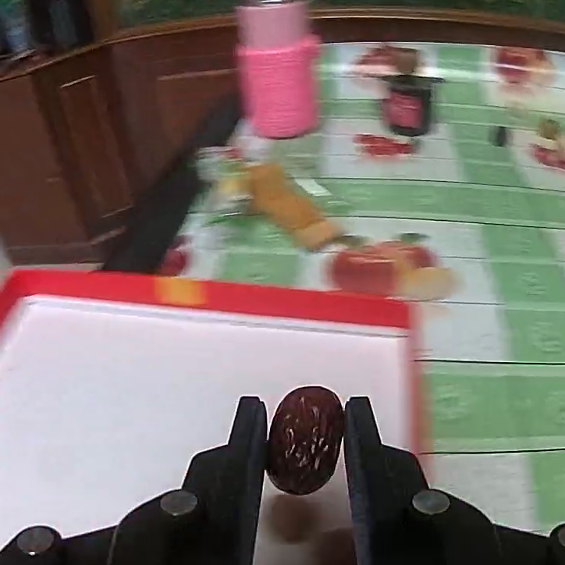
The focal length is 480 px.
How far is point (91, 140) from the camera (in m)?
1.340
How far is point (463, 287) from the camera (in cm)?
31.0
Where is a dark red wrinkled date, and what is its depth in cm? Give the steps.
Position in the image: (305, 442)
Edges: (291, 495), (317, 385)
Span in the image = √((317 - 291)² + (495 - 385)²) = 113 px
True span ≈ 2.9 cm
Depth = focal length · true span / span in the image = 480 · 2.9 / 113 = 12.3 cm
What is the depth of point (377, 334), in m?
0.275
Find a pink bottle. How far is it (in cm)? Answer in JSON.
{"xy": [276, 69], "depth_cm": 43.6}
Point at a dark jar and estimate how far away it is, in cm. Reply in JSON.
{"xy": [406, 104], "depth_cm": 46.3}
